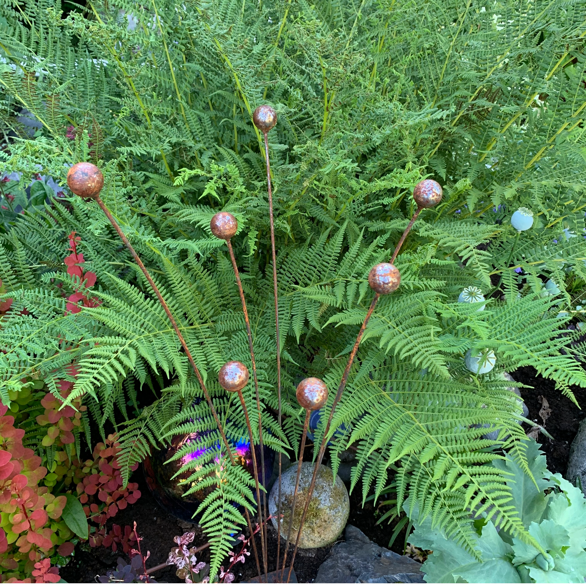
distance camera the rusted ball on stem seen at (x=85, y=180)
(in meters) 0.93 metres from the camera.
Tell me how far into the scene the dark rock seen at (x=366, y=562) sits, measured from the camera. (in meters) Maybe 1.47 metres.
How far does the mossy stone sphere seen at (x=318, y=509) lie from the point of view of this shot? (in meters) About 1.51 metres.
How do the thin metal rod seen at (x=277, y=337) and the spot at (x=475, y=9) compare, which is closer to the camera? That's the thin metal rod seen at (x=277, y=337).
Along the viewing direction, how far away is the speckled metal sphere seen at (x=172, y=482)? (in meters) Somewhere near 1.48 metres.
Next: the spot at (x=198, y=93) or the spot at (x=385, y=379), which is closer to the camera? Going with the spot at (x=385, y=379).
